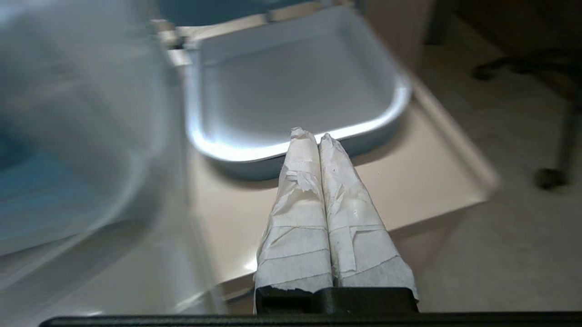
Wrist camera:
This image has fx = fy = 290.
So how far away from us is the blue-grey tray @ column 227, row 157 in this picture?
A: 41.1 cm
B: 88.3 cm
A

Depth to pixel column 303, row 107, please.
A: 74.0 cm
B: 51.9 cm
C: 105.4 cm
D: 36.5 cm
B

I'd like the distance from the camera to pixel column 454, row 96.
A: 166.6 cm
B: 112.3 cm
A

